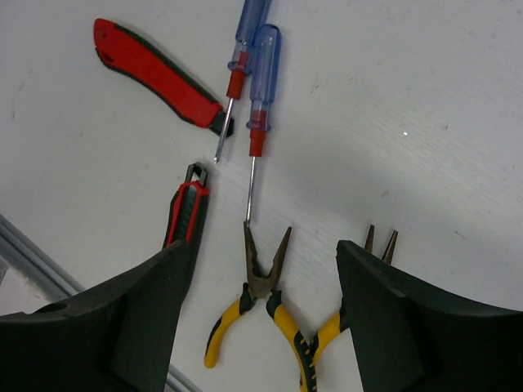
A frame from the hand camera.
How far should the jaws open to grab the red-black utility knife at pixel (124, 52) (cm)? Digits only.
3.0
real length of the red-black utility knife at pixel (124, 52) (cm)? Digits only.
14.6
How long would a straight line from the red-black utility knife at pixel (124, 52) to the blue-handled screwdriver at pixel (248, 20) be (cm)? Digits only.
11.5
